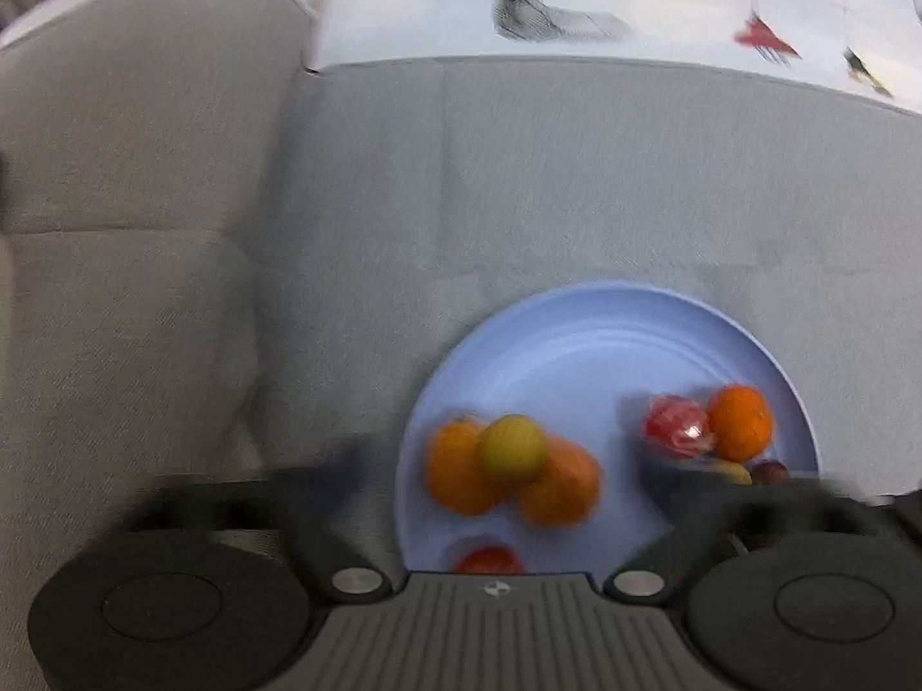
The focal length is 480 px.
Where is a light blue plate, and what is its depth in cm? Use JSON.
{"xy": [599, 340], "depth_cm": 23.6}
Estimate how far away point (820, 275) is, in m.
0.267
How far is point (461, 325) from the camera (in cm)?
25.1
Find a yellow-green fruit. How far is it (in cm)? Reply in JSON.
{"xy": [514, 448], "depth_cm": 17.8}
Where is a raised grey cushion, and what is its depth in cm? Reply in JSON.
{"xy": [129, 218], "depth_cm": 14.0}
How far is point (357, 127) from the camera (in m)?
0.312
